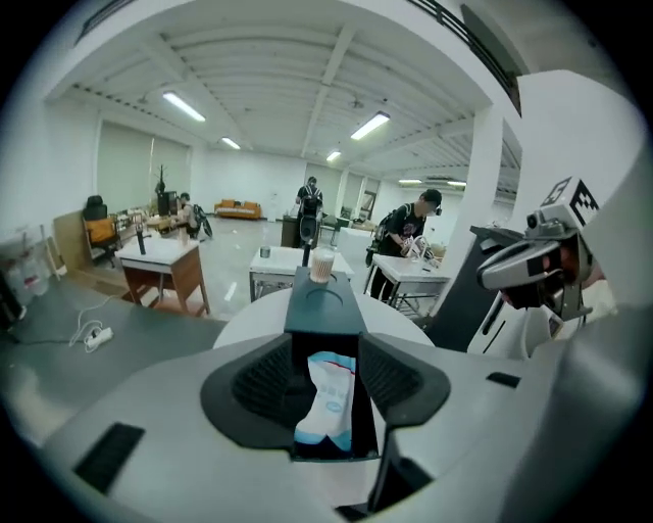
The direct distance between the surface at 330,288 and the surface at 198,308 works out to 1715 mm.
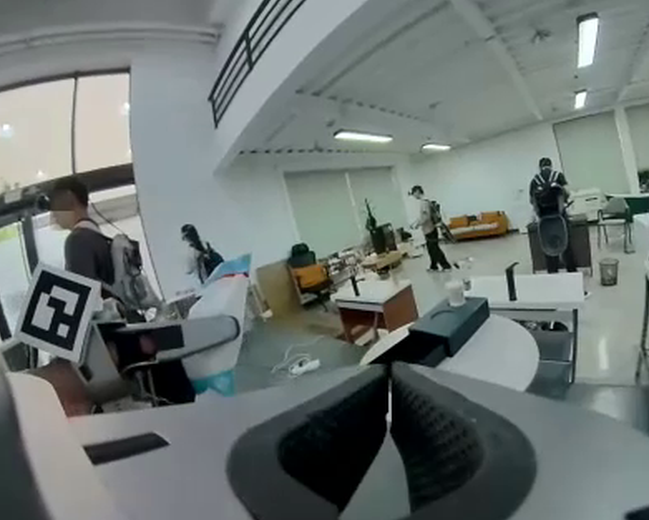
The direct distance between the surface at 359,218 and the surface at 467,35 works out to 4779 mm.
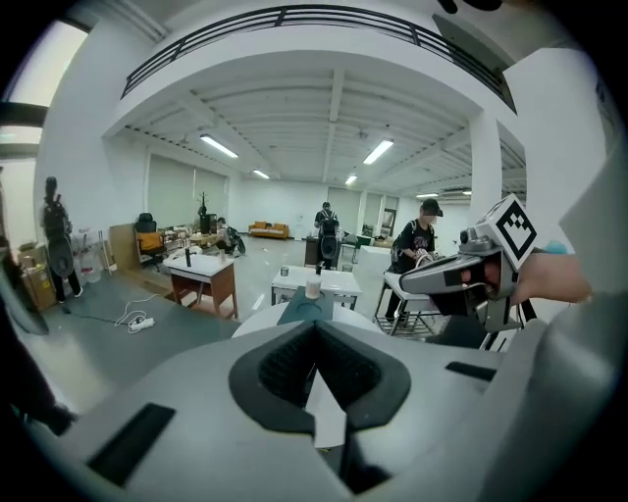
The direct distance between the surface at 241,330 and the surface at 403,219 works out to 6781 mm.
